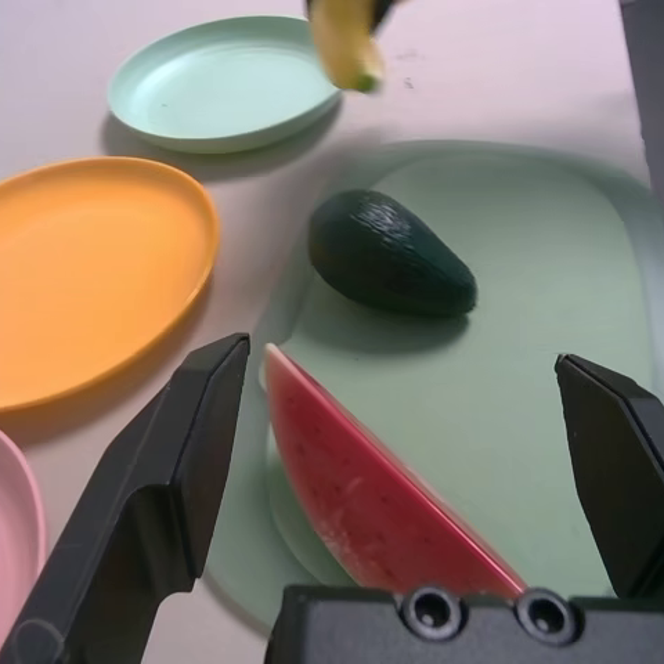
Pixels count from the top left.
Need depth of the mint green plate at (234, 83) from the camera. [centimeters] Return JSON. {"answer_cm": 47}
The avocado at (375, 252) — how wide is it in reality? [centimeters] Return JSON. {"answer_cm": 5}
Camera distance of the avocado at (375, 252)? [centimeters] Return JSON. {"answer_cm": 28}
